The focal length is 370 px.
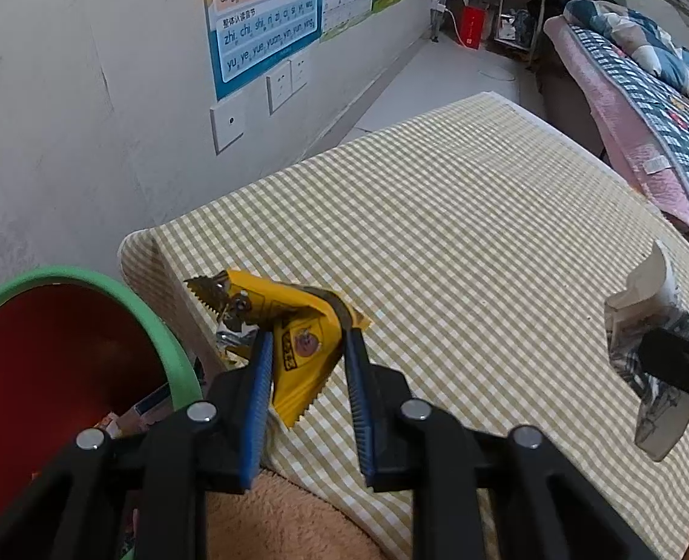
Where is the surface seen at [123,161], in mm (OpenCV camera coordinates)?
(-285, -150, 404)

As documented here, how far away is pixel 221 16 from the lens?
0.439 metres

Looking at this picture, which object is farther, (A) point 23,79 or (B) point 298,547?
(A) point 23,79

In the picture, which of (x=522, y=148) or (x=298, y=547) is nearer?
(x=298, y=547)

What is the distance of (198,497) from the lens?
0.058 metres

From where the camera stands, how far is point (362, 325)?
127 mm

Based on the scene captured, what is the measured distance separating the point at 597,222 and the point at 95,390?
0.575 meters

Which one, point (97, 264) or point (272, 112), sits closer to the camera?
point (97, 264)

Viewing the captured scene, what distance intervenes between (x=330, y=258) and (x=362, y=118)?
109.7 centimetres

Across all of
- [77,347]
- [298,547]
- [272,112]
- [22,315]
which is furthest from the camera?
[272,112]

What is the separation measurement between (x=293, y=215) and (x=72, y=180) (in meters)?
0.281

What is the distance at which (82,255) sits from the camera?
39.5 cm

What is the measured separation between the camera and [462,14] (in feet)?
5.836

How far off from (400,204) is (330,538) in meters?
0.268

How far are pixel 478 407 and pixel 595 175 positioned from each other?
0.372 meters

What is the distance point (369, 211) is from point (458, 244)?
3.25 inches

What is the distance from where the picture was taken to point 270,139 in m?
0.746

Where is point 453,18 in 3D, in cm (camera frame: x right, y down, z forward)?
(68.5, -150.4, 172.6)

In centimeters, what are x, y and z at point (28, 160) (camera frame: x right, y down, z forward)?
(-32.7, -11.8, 26.8)

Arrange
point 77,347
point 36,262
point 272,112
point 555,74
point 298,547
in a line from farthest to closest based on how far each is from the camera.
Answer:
point 555,74 > point 272,112 > point 36,262 > point 77,347 > point 298,547

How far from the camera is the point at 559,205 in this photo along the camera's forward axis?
0.352 metres

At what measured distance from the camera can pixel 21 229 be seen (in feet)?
0.952

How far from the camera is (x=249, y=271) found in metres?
0.273
